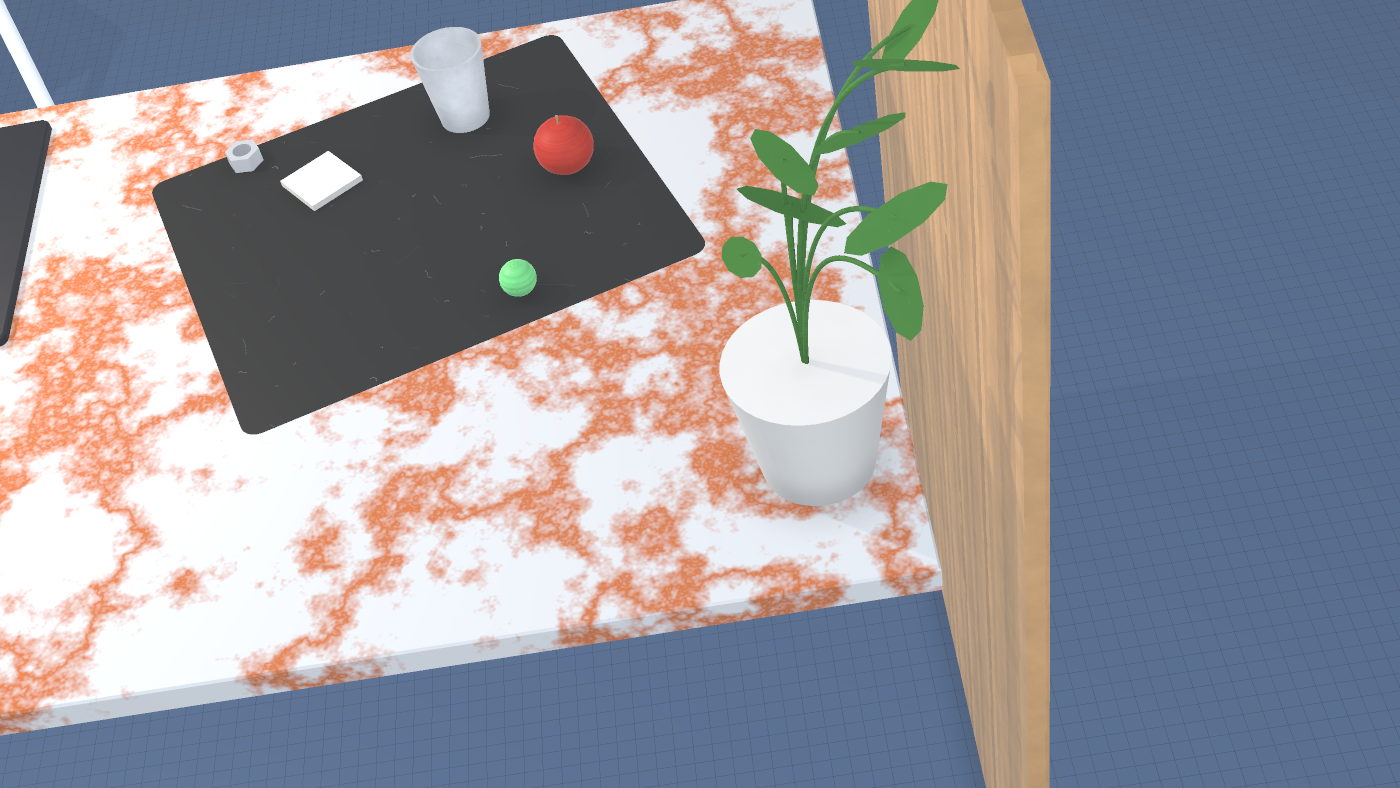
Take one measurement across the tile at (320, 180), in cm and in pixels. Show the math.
True span ≈ 6.2 cm
Edge pixels: (296, 196), (346, 164)
Span in the image = √((346 − 296)² + (196 − 164)²) = 59 px
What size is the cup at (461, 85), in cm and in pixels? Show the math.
True span ≈ 10.8 cm
Edge pixels: (437, 30), (480, 126)
Span in the image = √((480 − 437)² + (126 − 30)²) = 105 px
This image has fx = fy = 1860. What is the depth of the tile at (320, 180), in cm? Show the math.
Depth = focal length × true span ÷ span in the image = 1860 × 6.2 ÷ 59 = 195.5 cm
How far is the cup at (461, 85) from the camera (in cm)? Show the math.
Depth = focal length × true span ÷ span in the image = 1860 × 10.8 ÷ 105 = 191.3 cm
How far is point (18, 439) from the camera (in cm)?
172.9
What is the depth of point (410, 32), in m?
3.41
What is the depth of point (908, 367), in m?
2.36
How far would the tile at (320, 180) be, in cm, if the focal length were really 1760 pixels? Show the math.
Depth = focal length × true span ÷ span in the image = 1760 × 6.2 ÷ 59 = 184.9 cm
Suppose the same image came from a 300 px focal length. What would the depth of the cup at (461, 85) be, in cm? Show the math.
Depth = focal length × true span ÷ span in the image = 300 × 10.8 ÷ 105 = 30.9 cm
